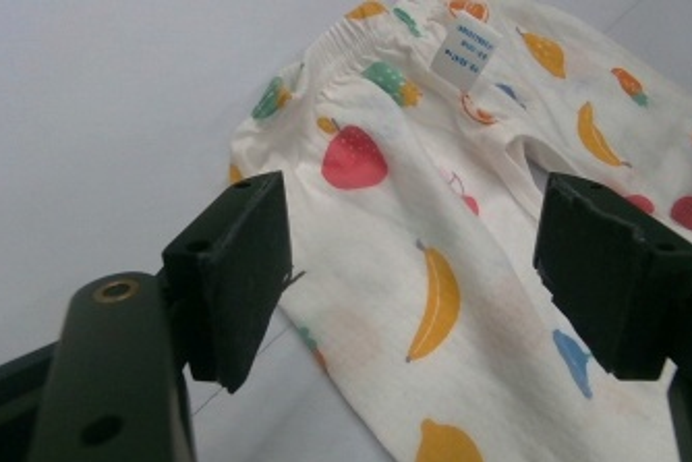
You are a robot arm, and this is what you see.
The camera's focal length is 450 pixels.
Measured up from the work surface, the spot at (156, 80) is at 0.0 centimeters.
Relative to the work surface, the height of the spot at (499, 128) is 1.9 centimeters.
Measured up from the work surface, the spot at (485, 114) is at 1.9 centimeters.
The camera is 15.5 centimeters above the work surface.
